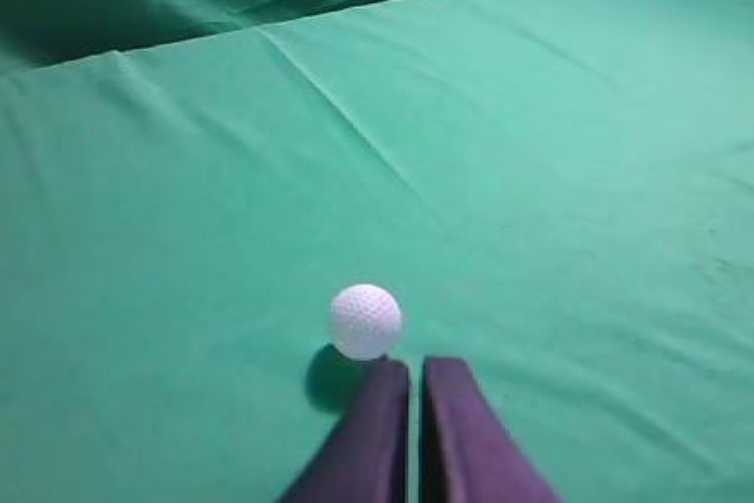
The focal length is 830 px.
breadth of the white dimpled ball ... 3.7 centimetres
depth to the white dimpled ball ... 42.8 centimetres
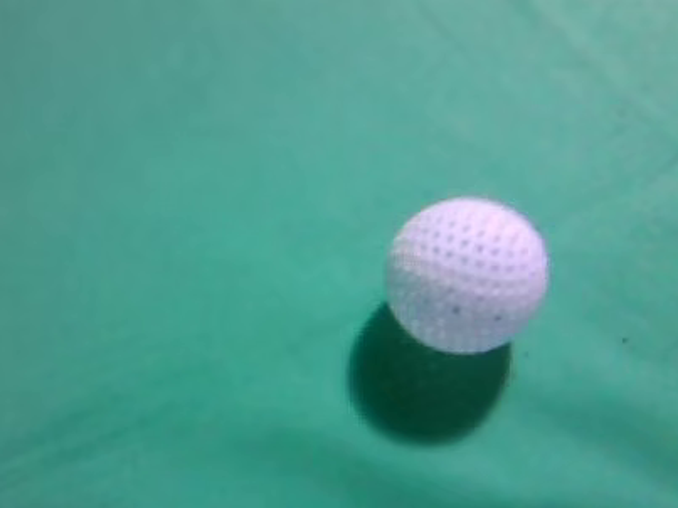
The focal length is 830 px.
depth to the white dimpled ball at (466, 266) ... 20.1 centimetres
